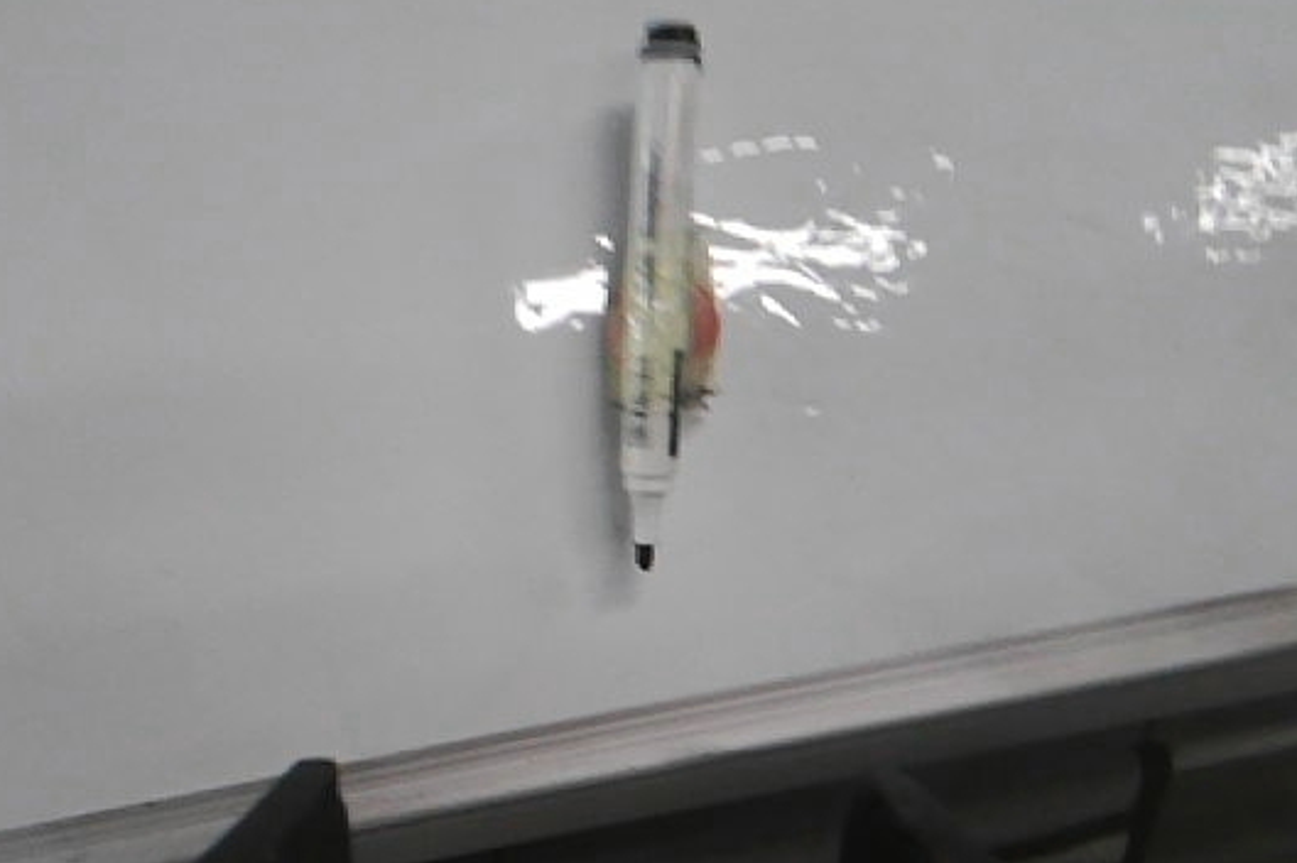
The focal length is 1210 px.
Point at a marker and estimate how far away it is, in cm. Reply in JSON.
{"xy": [658, 258], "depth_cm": 30.2}
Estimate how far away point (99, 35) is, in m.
0.300
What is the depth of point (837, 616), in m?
0.341
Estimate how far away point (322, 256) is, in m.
0.311
